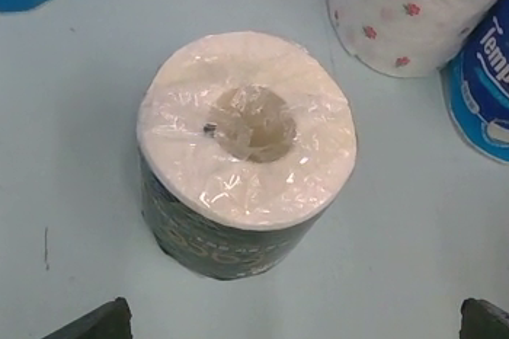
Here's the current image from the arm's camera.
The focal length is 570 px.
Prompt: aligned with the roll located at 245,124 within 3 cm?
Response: No.

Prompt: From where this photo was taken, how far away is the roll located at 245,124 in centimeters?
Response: 25.5 cm.

